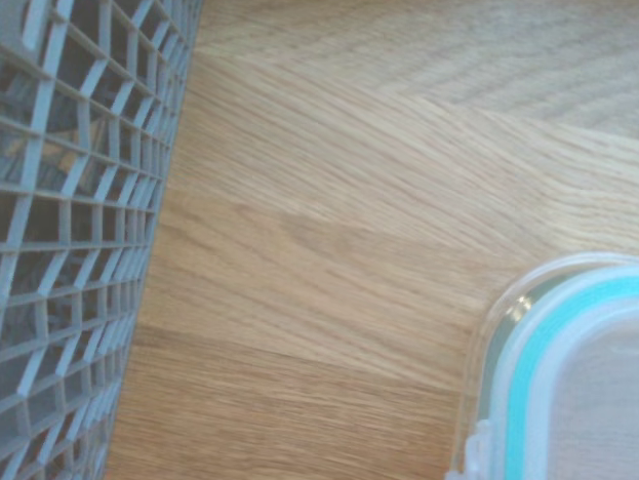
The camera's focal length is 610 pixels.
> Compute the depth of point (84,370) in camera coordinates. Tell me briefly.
Looks like 186 millimeters.
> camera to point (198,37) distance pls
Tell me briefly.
Looks like 228 millimeters.
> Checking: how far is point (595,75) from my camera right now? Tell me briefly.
Around 222 millimeters.
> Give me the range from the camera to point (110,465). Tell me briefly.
Close to 226 millimeters.
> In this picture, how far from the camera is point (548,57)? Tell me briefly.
I'd say 222 millimeters.
